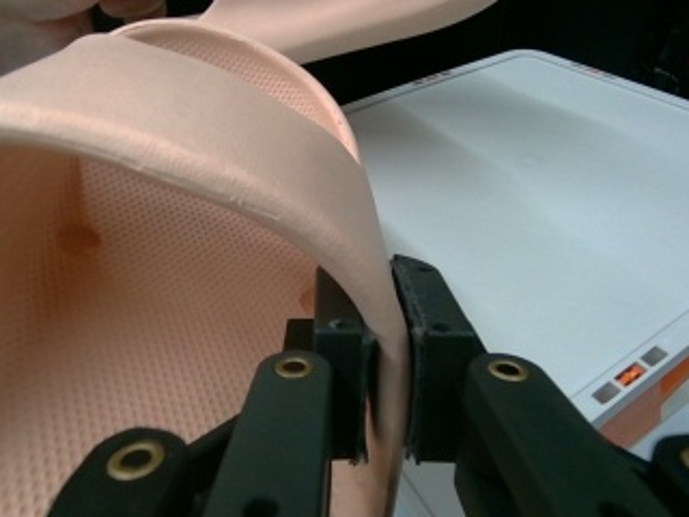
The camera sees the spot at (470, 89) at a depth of 339 millimeters.
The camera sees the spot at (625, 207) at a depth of 239 millimeters.
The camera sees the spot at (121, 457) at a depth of 55 millimeters.
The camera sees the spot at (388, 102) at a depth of 330 millimeters.
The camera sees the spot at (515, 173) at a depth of 265 millimeters.
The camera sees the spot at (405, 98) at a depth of 332 millimeters.
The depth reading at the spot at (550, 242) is 223 millimeters.
